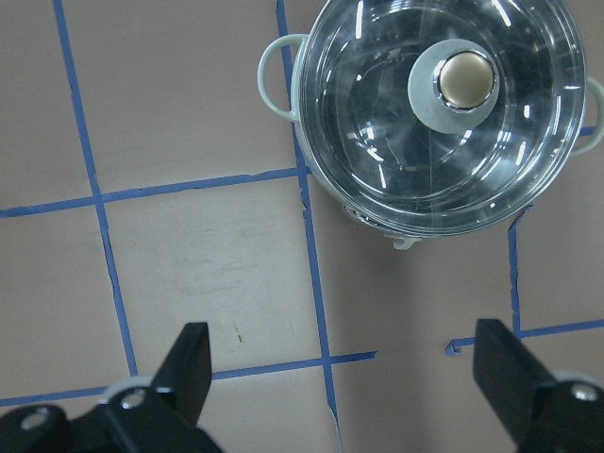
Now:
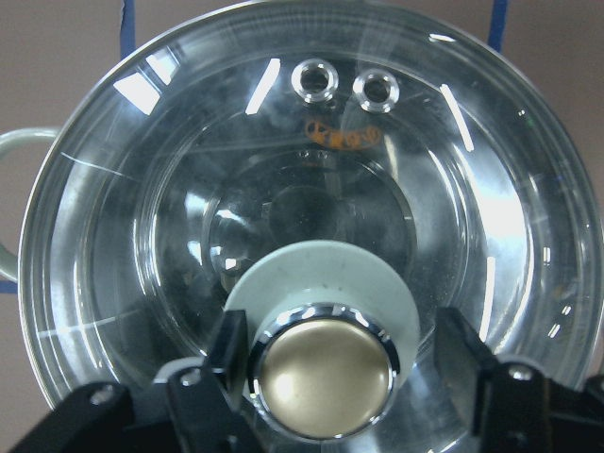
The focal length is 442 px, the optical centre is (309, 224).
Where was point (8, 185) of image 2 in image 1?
[218, 114]
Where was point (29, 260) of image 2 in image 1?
[303, 92]
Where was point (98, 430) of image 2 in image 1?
on the gripper
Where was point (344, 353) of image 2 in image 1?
[473, 65]
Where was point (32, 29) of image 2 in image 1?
[225, 16]
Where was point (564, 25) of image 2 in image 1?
out of view
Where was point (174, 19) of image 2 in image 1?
out of view
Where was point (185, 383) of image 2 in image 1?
on the gripper
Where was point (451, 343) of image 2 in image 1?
on the gripper
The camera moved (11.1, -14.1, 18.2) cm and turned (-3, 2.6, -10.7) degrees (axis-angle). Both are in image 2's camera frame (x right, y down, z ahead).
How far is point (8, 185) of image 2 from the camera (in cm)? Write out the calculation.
In image 1: (218, 114)
Lens distortion: small
Corrected for the turn = (218, 114) rotated by (3, -2.6, 10.7) degrees = (220, 71)
Disparity in x = 220 - 8 = 212 px
Pixels from centre = 220 - 309 = -89 px
Depth = (focal length × move right - pixels from centre × move ahead) / disparity = (442 × 11.1 - (-89) × 18.2) / 212 = (4906.2 - (-1619.8)) / 212 = 6526 / 212 = 30.8 cm
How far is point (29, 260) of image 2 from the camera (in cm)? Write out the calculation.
In image 1: (303, 92)
Lens distortion: small
Corrected for the turn = (303, 92) rotated by (3, -2.6, 10.7) degrees = (310, 66)
Disparity in x = 310 - 29 = 281 px
Pixels from centre = 310 - 309 = 1 px
Depth = (focal length × move right - pixels from centre × move ahead) / disparity = (442 × 11.1 - 1 × 18.2) / 281 = (4906.2 - 18.2) / 281 = 4888 / 281 = 17.4 cm
